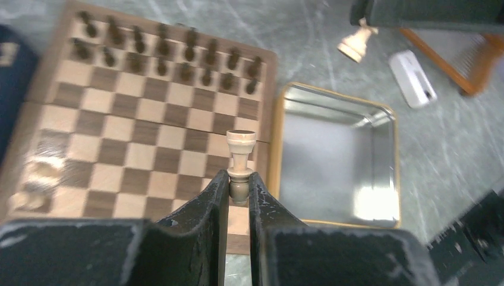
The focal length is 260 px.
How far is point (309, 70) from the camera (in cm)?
43.0
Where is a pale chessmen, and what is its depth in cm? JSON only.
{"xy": [240, 138], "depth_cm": 13.5}
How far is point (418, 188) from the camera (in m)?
0.43
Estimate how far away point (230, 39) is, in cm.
40.3
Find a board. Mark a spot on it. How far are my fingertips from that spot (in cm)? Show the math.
Where the fingertips would meet: at (240, 175), depth ~ 14.9 cm
Board: at (119, 151), depth ~ 29.7 cm
Ahead = object depth - fingertip depth = 29.7 - 14.9 = 14.8 cm
Right of the fingertips ~ -14.7 cm
Down from the fingertips ~ -0.9 cm
Distance = sqrt(ahead**2 + right**2 + down**2) = sqrt(14.8**2 + (-14.7)**2 + (-0.9)**2) = 20.9 cm
